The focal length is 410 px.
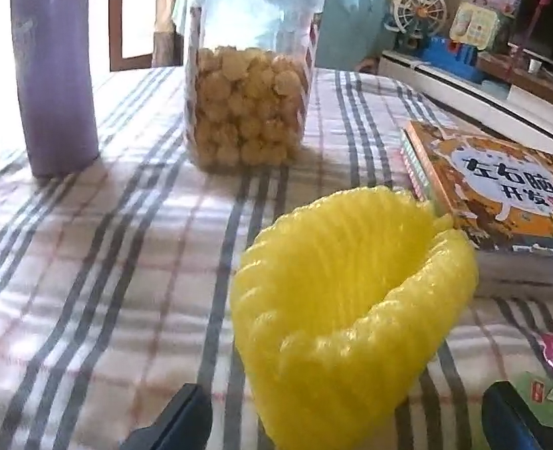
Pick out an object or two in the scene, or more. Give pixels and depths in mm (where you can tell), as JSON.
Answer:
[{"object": "yellow foam fruit net", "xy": [350, 320]}, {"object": "snack jar", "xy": [250, 72], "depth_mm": 262}, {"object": "purple flask", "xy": [54, 46], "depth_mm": 241}, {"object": "picture book", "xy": [523, 199], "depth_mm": 252}]

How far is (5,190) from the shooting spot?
27.1 centimetres

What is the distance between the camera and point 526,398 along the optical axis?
0.381 ft

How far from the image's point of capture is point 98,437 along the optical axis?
0.424 ft

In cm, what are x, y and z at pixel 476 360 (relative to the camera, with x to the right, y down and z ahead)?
(9.0, 6.0, 16.3)

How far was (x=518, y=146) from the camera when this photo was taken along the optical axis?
1.068ft

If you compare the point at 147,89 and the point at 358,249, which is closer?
the point at 358,249

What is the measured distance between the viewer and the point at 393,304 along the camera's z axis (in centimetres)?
9.5

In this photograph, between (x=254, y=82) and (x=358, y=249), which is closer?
(x=358, y=249)

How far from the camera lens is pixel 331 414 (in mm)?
91

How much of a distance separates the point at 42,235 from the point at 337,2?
169.1cm

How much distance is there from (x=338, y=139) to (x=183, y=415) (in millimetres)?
298

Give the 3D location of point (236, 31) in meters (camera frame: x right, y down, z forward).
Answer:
(-0.030, -0.128, 0.251)

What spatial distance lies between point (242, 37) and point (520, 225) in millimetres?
216

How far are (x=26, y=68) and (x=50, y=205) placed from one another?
10.2cm

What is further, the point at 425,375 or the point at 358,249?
the point at 425,375

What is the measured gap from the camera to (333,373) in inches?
3.31

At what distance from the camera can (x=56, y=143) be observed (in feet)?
0.916
